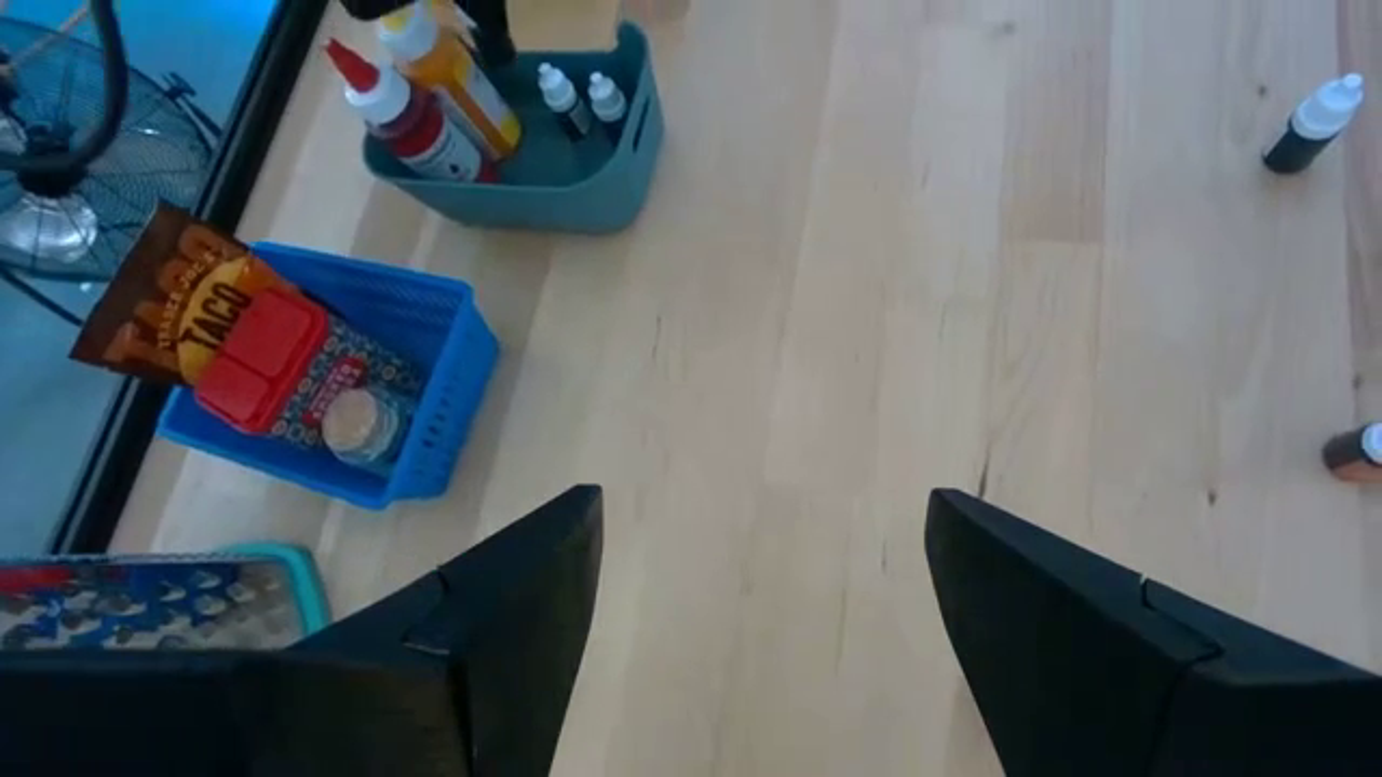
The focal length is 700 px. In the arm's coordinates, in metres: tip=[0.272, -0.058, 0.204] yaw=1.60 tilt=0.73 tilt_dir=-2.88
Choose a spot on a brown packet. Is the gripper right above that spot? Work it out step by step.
Brown packet: pixel (184, 288)
Where the gripper would land: (824, 607)
Error right in the image ≈ -0.278 m
Error up in the image ≈ 0.139 m
Image right, in the arm's axes = (cos(yaw), sin(yaw)) = (cos(1.60), sin(1.60)) = (-0.029, 1.000)
Image up, in the arm's axes = (-sin(yaw), cos(yaw)) = (-1.000, -0.029)
Move = error right * image right + error up * image up = -0.278 * (-0.029, 1.000) + 0.139 * (-1.000, -0.029) = (-0.131, -0.282) m
New position = tip + move = (0.272, -0.058) + (-0.131, -0.282) = (0.141, -0.340) m
Length of the move = sqrt((-0.131)^2 + (-0.282)^2) = 0.311 m
Lined up (within 0.02 m)? 0.311 >= 0.02, so no
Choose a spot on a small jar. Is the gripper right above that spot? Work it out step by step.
Small jar: pixel (368, 419)
Where the gripper would land: (824, 607)
Error right in the image ≈ -0.200 m
Error up in the image ≈ 0.083 m
Image right, in the arm's axes = (cos(yaw), sin(yaw)) = (cos(1.60), sin(1.60)) = (-0.029, 1.000)
Image up, in the arm's axes = (-sin(yaw), cos(yaw)) = (-1.000, -0.029)
Move = error right * image right + error up * image up = -0.200 * (-0.029, 1.000) + 0.083 * (-1.000, -0.029) = (-0.077, -0.202) m
New position = tip + move = (0.272, -0.058) + (-0.077, -0.202) = (0.195, -0.260) m
Length of the move = sqrt((-0.077)^2 + (-0.202)^2) = 0.216 m
Lined up (within 0.02 m)? 0.216 >= 0.02, so no
